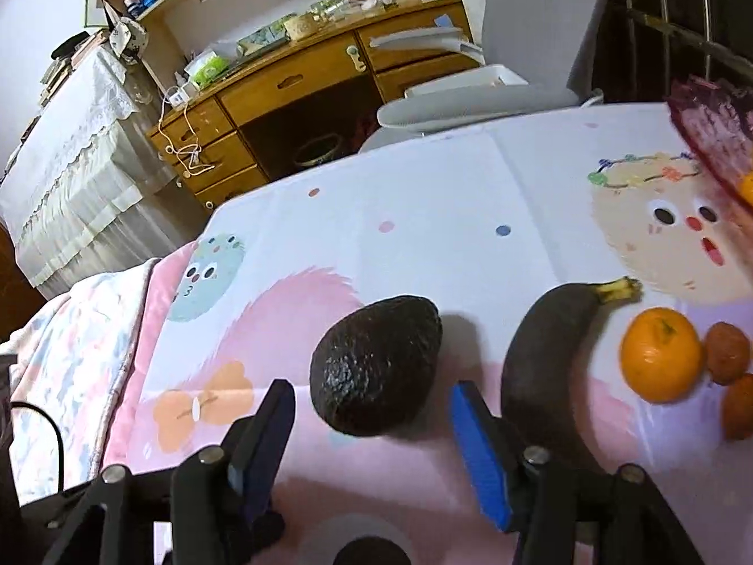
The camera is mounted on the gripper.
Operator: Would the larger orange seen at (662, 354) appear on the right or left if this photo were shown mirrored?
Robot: Left
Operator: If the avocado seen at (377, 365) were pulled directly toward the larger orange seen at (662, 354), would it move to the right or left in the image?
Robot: Right
